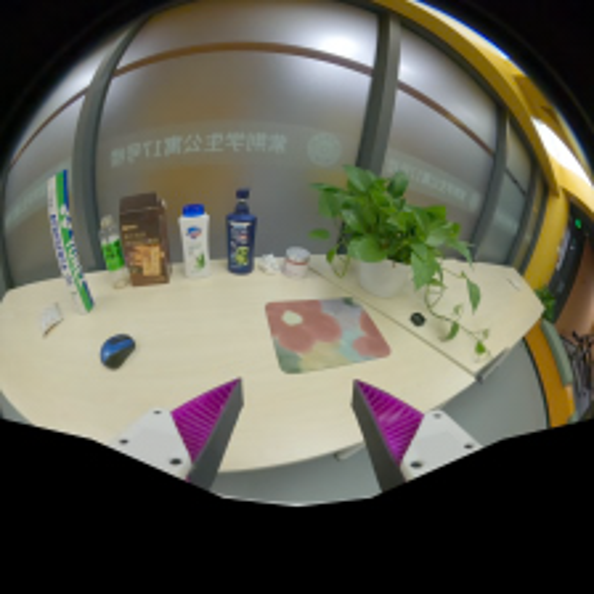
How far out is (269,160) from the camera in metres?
0.640

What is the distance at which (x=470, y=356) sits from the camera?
50.3 centimetres

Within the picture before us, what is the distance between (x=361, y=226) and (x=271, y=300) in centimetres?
28.6

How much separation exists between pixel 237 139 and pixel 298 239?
428 mm

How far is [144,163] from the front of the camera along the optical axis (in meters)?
0.507

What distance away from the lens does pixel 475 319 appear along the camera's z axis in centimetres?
65.2

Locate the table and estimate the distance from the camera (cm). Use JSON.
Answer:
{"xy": [213, 359], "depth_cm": 41.3}

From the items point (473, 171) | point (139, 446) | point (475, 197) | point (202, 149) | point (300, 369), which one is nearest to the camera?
point (139, 446)

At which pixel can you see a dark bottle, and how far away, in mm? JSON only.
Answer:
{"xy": [242, 234], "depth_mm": 575}

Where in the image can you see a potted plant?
(399, 234)

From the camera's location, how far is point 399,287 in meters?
0.631

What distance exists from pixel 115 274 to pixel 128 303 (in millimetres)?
103

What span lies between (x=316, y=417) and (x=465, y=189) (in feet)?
4.248

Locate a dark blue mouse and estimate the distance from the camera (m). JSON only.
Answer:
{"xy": [118, 348], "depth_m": 0.340}

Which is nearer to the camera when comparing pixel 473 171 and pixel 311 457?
pixel 311 457

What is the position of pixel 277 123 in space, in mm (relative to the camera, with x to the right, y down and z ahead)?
(-63, -535, 568)

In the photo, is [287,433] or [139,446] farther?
[287,433]

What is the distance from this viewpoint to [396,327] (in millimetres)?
567

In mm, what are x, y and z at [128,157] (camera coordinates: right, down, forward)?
(-530, -435, 470)

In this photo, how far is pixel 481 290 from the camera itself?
0.855m

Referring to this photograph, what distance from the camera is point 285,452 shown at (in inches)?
11.59

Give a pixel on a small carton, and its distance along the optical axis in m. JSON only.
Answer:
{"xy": [147, 255], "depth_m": 0.501}

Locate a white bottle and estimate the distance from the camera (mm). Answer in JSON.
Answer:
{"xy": [194, 239], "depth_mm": 539}
